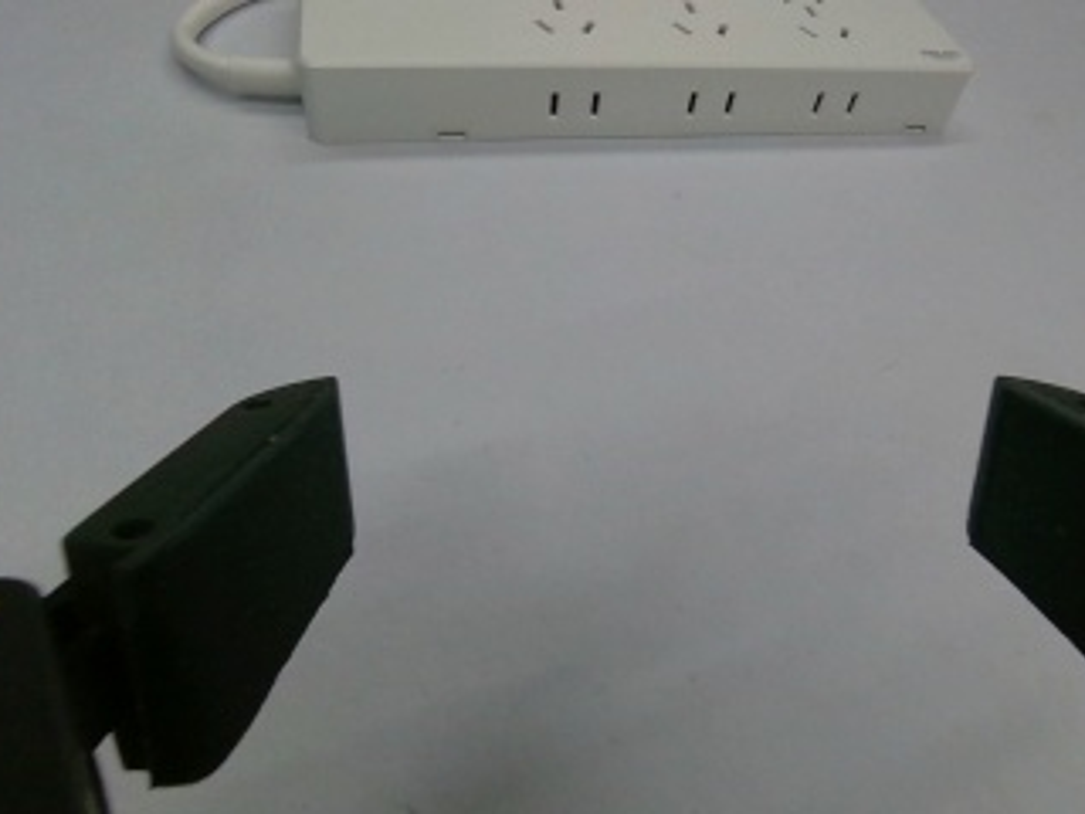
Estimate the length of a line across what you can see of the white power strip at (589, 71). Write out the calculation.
Real size ≈ 21.1 cm
Edge pixels: (293, 71), (968, 71)
Size in pixels = 968 - 293 = 675 px
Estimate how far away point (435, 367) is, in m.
0.173
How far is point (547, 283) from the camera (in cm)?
19.3
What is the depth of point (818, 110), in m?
0.243
